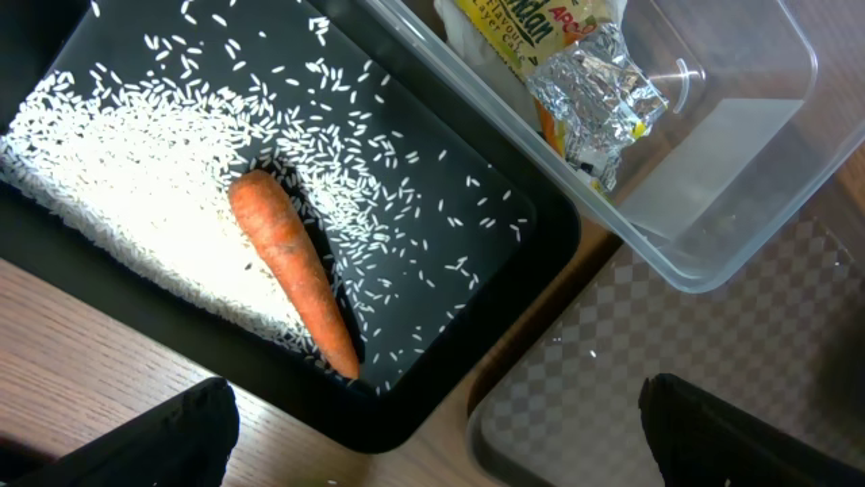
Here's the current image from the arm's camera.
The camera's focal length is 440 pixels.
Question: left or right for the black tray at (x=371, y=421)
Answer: left

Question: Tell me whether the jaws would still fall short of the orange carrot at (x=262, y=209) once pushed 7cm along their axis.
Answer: Yes

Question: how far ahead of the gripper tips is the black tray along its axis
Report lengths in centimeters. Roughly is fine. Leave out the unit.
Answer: 13

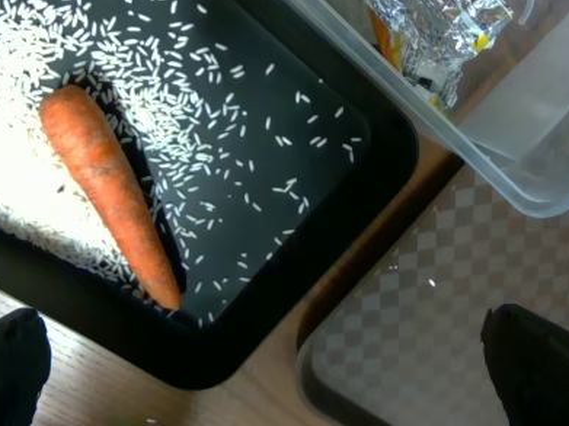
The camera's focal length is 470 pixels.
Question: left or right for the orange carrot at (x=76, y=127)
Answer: left

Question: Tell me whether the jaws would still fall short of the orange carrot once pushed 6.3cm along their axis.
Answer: Yes

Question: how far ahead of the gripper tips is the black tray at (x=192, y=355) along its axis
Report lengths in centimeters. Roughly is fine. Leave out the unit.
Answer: 13

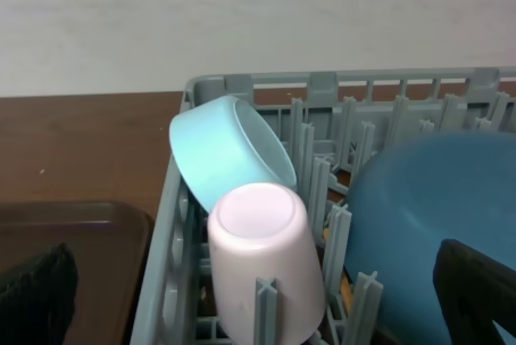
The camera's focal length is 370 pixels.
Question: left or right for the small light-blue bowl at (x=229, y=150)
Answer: left

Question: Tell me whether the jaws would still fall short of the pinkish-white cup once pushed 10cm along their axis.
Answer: No

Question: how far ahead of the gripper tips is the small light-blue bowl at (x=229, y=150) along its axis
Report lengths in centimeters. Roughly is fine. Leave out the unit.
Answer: 15

